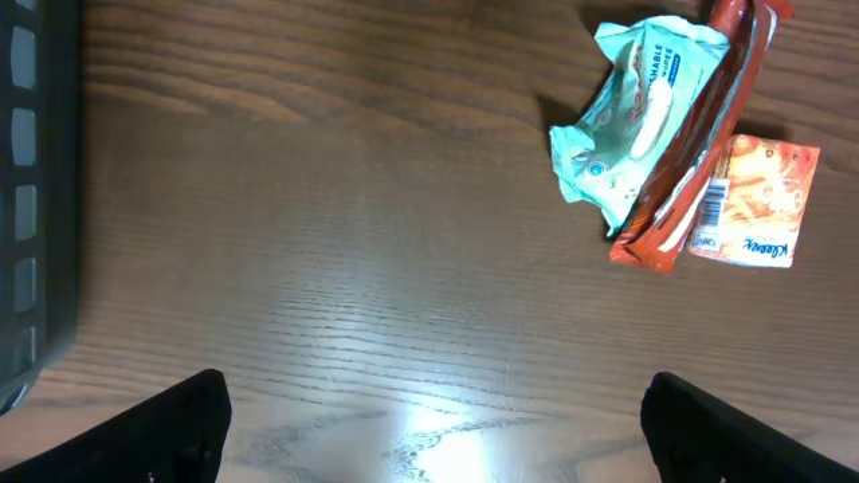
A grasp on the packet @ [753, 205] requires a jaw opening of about 6 cm.
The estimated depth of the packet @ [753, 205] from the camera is 25 cm.
